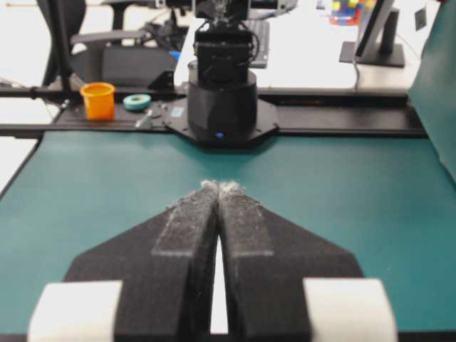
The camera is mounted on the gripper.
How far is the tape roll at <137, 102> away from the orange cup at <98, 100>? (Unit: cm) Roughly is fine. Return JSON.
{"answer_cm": 8}
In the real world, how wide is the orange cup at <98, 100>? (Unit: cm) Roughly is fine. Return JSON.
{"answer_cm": 6}
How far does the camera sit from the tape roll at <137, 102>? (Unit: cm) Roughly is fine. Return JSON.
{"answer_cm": 92}
